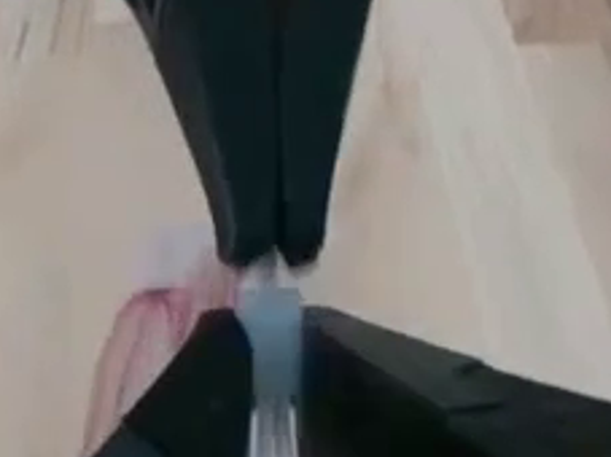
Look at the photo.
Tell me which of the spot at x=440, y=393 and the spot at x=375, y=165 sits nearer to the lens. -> spot at x=440, y=393
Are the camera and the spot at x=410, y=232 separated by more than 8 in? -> Yes.
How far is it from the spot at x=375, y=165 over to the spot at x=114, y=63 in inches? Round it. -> 5
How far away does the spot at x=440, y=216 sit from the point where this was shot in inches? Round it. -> 13
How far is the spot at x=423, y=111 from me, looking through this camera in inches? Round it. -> 14
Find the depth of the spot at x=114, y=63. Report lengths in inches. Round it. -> 14
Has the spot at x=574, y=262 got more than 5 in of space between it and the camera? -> Yes.
